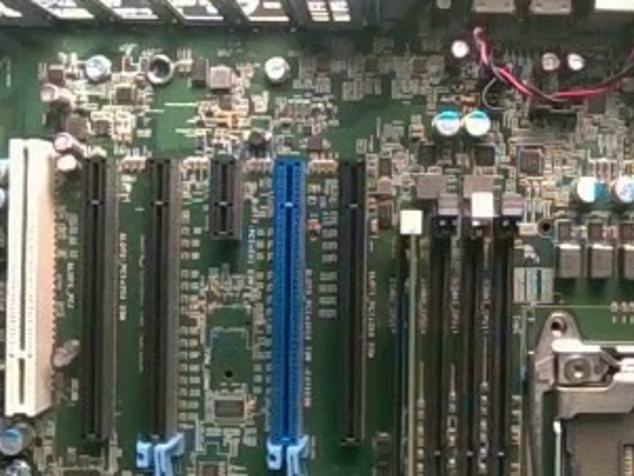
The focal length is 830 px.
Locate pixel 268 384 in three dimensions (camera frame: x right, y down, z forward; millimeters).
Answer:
(-15, 48, 278)

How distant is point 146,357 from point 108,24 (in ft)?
0.362

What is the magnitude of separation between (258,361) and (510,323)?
3.30 inches

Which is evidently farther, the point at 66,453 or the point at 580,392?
the point at 66,453

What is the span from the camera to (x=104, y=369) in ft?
0.895

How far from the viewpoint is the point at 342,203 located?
0.265 metres

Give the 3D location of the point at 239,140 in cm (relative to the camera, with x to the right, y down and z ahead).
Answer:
(-2.5, -3.3, 27.7)

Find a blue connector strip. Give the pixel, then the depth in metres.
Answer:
(287, 300), 0.269 metres

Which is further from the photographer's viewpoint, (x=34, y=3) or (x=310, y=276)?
(x=310, y=276)

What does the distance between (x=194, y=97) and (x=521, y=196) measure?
11.2 centimetres

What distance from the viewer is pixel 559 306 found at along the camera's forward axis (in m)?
0.270

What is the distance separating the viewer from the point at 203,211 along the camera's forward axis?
0.914 ft

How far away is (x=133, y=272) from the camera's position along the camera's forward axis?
0.922 feet

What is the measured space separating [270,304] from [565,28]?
0.133m

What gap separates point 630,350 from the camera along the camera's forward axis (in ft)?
0.872

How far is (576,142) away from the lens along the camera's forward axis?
268 millimetres

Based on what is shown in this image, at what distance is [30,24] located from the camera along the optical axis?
0.916 ft
